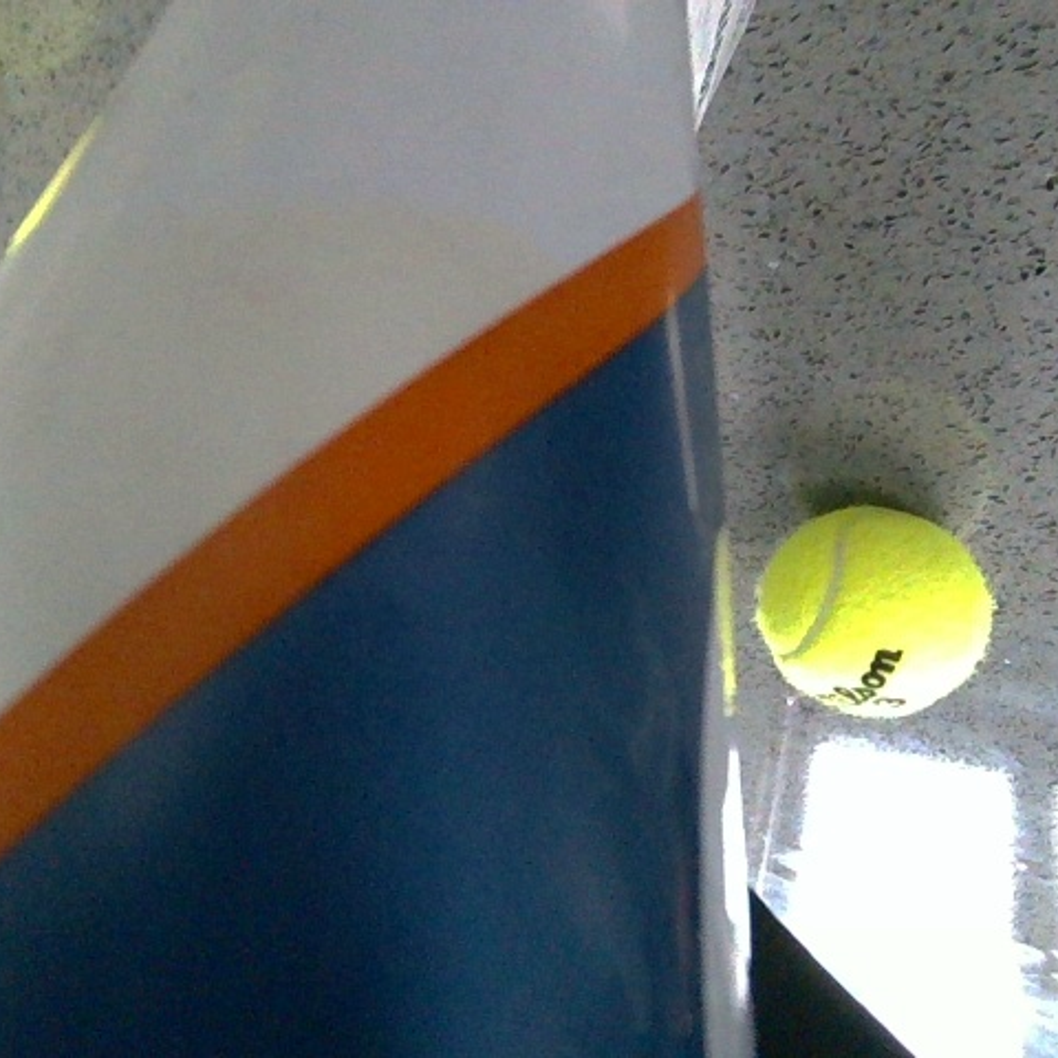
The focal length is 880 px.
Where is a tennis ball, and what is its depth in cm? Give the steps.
Position in the image: (876, 605)
Edges: (831, 704), (918, 518)
Span in the image = √((918 - 831)² + (704 - 518)²) = 205 px
Actual span ≈ 6.3 cm
Depth = focal length · actual span / span in the image = 880 · 6.3 / 205 = 27.0 cm
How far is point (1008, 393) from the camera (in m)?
0.246
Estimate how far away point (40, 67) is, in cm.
29.9
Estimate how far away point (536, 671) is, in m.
0.075
